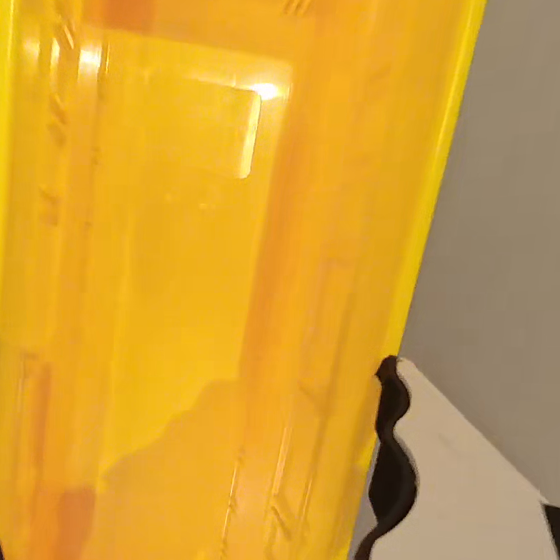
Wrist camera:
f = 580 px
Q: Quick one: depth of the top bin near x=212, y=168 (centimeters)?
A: About 25.1 centimeters.
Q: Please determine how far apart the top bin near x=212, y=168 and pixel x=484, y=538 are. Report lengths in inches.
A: I get 7.8 inches.
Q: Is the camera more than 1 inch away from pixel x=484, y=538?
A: yep
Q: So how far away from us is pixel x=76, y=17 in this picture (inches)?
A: It's roughly 8.3 inches from the lens.
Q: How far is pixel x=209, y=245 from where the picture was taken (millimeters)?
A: It's about 253 millimeters away.
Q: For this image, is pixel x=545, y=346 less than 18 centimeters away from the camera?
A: nope
